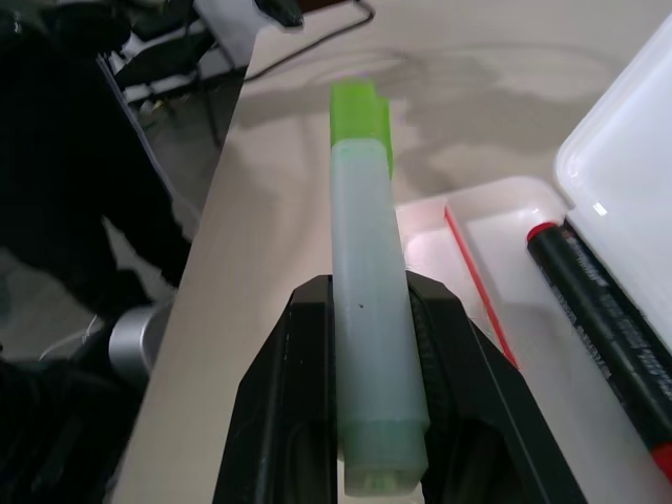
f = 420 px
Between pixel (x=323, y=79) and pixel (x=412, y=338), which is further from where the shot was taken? pixel (x=323, y=79)
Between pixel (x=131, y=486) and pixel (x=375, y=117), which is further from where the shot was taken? pixel (x=131, y=486)
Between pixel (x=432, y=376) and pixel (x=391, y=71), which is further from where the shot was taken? pixel (x=391, y=71)
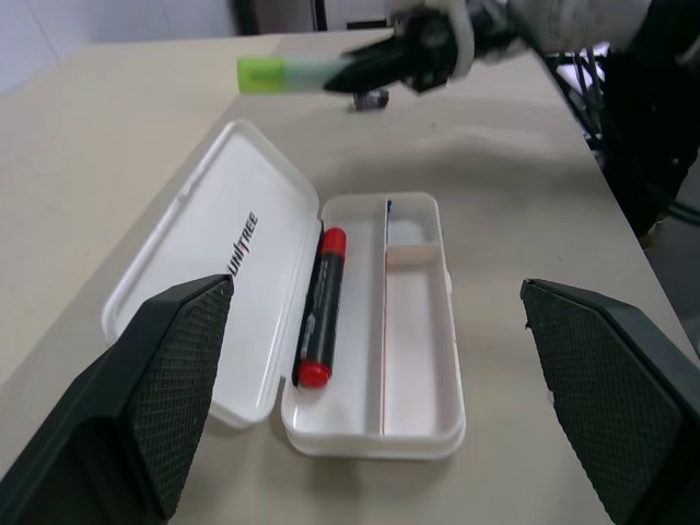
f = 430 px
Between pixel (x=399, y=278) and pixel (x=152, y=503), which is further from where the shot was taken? pixel (x=399, y=278)
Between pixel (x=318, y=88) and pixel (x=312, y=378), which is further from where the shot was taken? pixel (x=318, y=88)
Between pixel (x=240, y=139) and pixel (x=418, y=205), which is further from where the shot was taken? pixel (x=418, y=205)
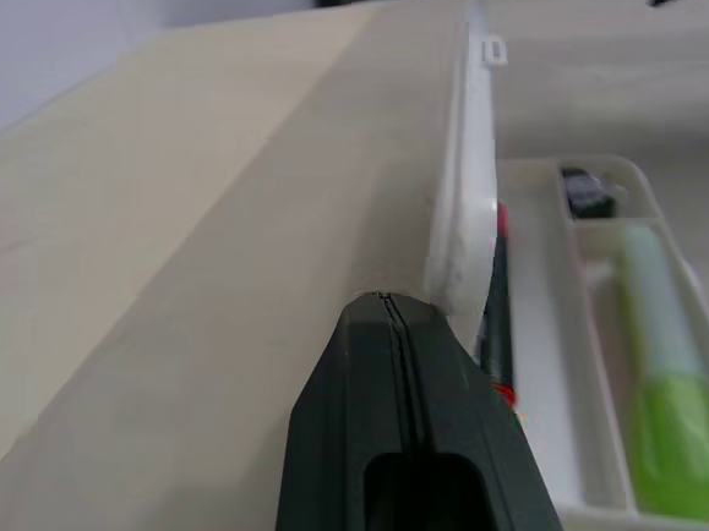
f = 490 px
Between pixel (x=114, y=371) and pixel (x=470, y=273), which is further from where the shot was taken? pixel (x=114, y=371)
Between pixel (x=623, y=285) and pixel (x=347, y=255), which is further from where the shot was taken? pixel (x=347, y=255)
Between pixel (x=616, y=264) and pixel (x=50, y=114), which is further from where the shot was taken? pixel (x=50, y=114)
